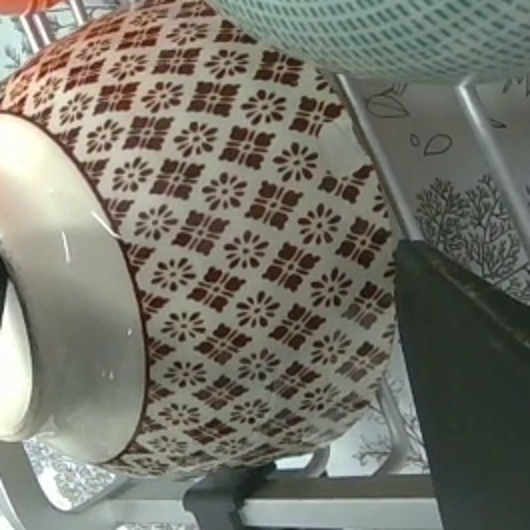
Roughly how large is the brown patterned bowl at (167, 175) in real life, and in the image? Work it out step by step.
Physical size ~ 9.1 cm
Opposite edges: (71, 37), (246, 462)
Apparent size = sqrt((246 - 71)**2 + (462 - 37)**2) = 460 px
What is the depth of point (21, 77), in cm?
16.1
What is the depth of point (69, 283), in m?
0.135
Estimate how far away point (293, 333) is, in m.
0.139
